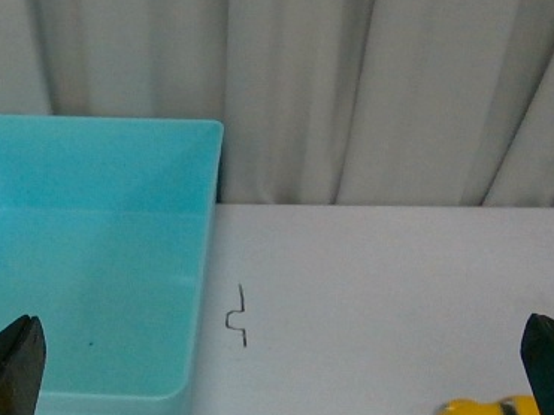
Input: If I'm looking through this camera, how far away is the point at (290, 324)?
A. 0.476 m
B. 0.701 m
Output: A.
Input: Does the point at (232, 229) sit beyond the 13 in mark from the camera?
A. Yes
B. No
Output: A.
